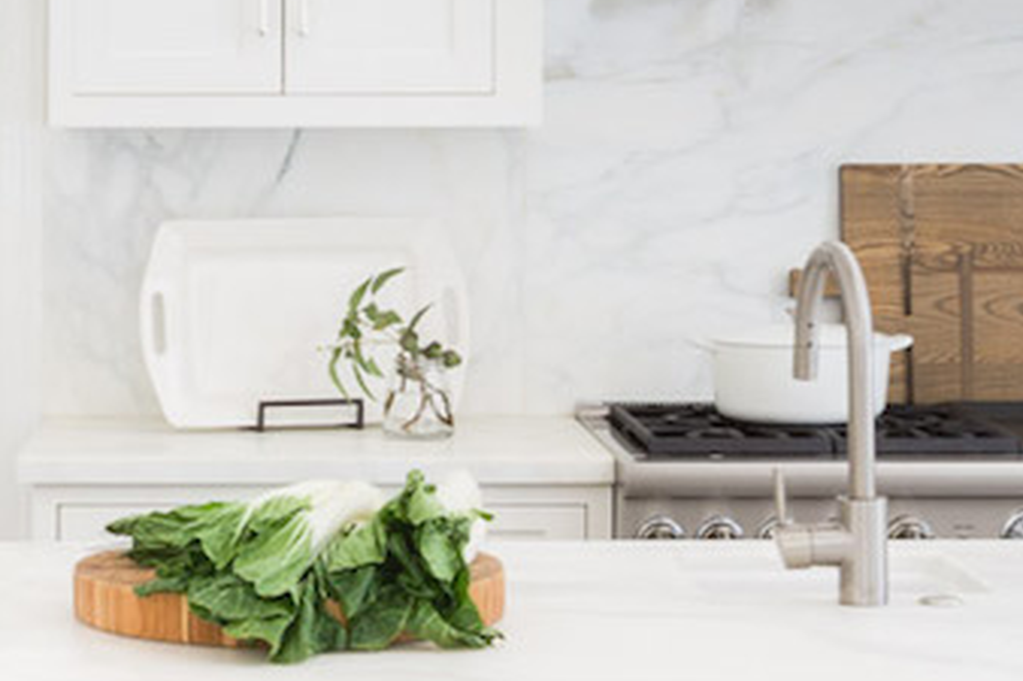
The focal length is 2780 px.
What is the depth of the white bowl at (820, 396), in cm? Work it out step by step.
Opposite edges: (710, 349), (910, 348)
True size ≈ 29.7 cm
Apparent size = √((910 - 710)² + (349 - 348)²) = 200 px
Distance from the camera = focal length × true size / apparent size = 2780 × 29.7 / 200 = 412.8 cm
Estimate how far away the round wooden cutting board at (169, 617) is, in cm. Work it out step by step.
Opposite edges: (72, 599), (506, 599)
True size ≈ 39.1 cm
Apparent size = 506 - 72 = 434 px
Distance from the camera = focal length × true size / apparent size = 2780 × 39.1 / 434 = 250.5 cm
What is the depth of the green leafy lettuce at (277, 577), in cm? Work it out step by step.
Opposite edges: (128, 556), (485, 522)
True size ≈ 31.6 cm
Apparent size = √((485 - 128)² + (556 - 522)²) = 359 px
Distance from the camera = focal length × true size / apparent size = 2780 × 31.6 / 359 = 244.7 cm
